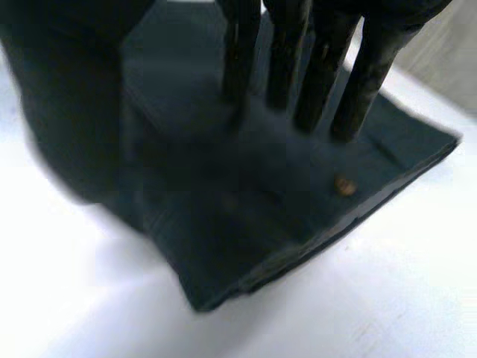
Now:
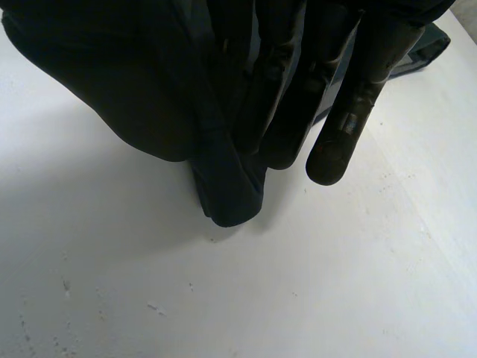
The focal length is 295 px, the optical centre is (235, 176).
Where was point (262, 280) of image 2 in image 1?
out of view
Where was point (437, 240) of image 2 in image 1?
out of view
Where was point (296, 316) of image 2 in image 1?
out of view
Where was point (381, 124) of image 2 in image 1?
[347, 249]
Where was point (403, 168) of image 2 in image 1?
[388, 306]
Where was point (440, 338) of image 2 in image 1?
out of view
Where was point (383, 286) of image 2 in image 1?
out of view
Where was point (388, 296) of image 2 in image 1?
out of view
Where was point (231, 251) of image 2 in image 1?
out of view
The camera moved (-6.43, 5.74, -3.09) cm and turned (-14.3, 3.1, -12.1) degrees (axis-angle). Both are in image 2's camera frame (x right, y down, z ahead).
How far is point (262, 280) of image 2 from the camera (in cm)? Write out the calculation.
In image 1: out of view, so can't triangulate
Estimated depth ~ 13.8 cm
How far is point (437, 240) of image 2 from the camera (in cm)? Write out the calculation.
In image 1: out of view, so can't triangulate
Estimated depth ~ 21.9 cm
